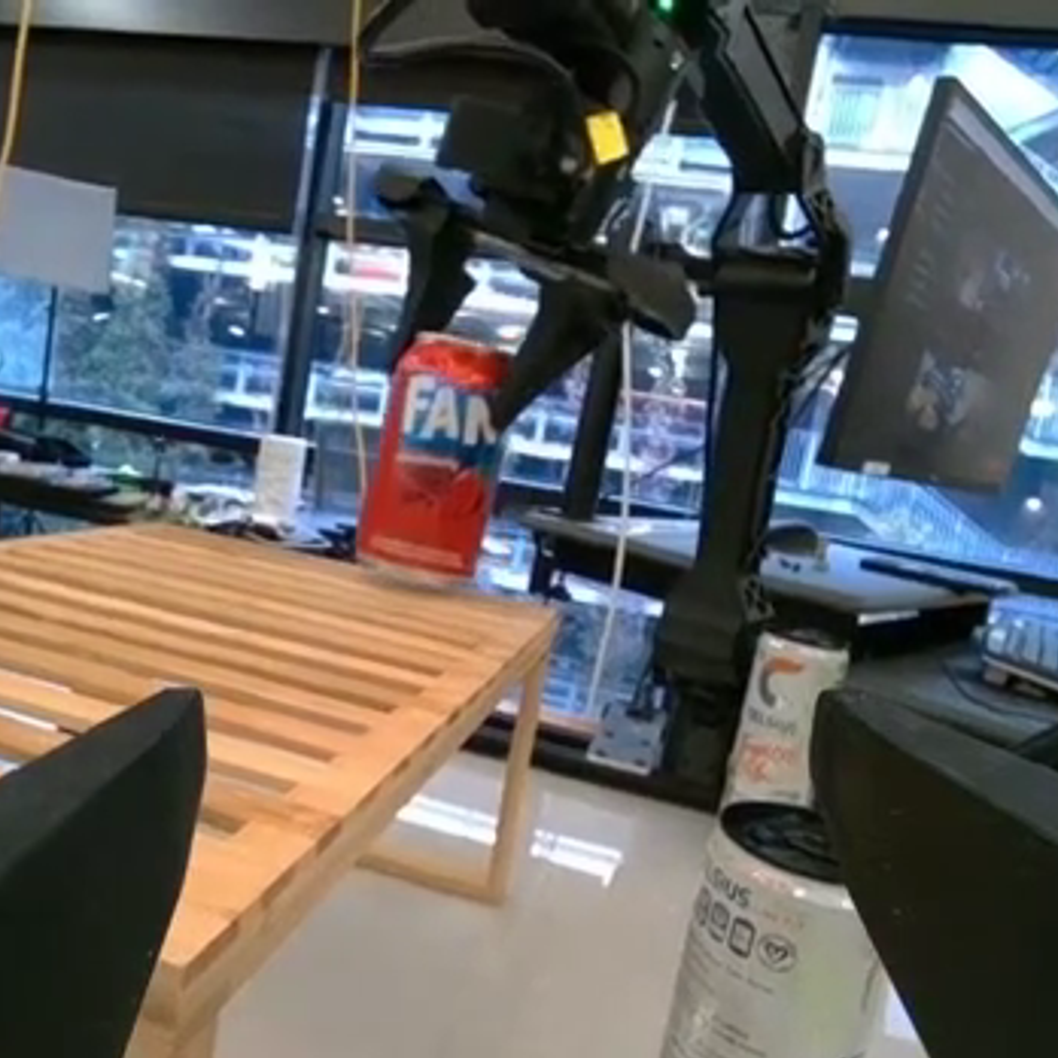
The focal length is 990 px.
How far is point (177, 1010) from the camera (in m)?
0.162
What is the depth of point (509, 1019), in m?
0.441
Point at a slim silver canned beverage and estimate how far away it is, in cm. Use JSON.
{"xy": [779, 989], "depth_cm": 27.6}
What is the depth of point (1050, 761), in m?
0.676
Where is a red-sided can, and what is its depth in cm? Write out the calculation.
Location: (427, 503)
Endpoints: (412, 573), (466, 342)
Span in pixels = sqrt((466 - 412)**2 + (573 - 342)**2) = 237 px
Actual span ~ 11.8 cm
Distance from the camera = focal length * actual span / span in pixels = 990 * 11.8 / 237 = 49.3 cm
